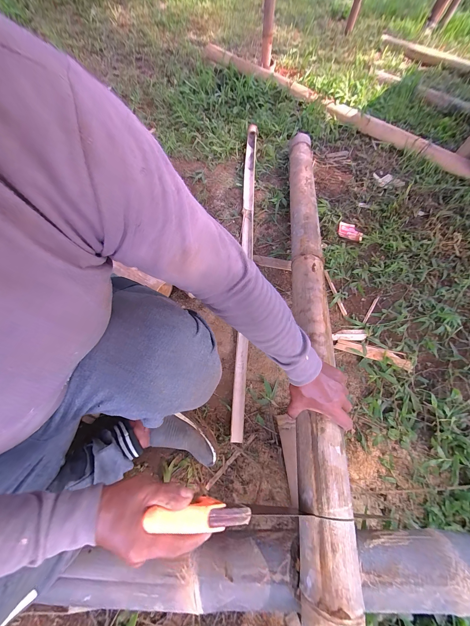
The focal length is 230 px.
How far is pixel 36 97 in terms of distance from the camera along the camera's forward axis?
12.8cm

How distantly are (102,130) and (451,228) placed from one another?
3.806 ft

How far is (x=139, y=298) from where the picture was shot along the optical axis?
31.7 centimetres

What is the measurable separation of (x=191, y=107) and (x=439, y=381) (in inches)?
62.96

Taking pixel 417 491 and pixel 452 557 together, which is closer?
pixel 452 557

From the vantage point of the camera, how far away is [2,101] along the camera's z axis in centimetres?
12.1

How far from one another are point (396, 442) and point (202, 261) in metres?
0.678

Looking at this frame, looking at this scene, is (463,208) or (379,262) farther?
(463,208)

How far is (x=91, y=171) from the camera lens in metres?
0.148

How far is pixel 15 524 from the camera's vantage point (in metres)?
0.240

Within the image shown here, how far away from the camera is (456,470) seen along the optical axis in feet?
1.785

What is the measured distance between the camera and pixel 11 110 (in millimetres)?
123

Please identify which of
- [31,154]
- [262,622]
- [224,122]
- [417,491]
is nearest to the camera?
[31,154]

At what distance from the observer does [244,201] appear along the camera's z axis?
89.2 centimetres

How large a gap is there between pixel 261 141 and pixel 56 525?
1397mm

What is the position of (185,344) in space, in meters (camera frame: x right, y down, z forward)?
(-0.055, 0.036, 0.254)

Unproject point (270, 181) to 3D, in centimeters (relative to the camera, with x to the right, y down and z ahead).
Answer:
(14.5, -54.0, 94.7)

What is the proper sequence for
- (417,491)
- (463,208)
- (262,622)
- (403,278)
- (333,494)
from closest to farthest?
(333,494)
(262,622)
(417,491)
(403,278)
(463,208)

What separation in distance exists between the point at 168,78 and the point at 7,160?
181.8 cm

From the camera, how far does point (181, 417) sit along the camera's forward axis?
1.667ft

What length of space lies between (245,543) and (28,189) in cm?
56.2

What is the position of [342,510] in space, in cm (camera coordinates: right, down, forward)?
(16.7, 30.7, 34.6)

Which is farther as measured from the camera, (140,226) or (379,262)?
(379,262)
